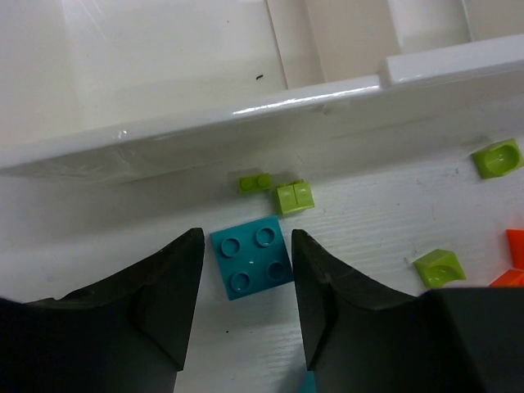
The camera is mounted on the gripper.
If I crop a thin strip at a time from the right side, which of the lime green lego @ (x=501, y=159) or the square teal lego @ (x=250, y=250) stays in the picture longer? The square teal lego.
If someone pokes the left side of the lime green lego @ (x=501, y=159) from the camera's perspective, does it slide farther or closer with respect to the lime green brick @ (x=255, y=183)? Farther.
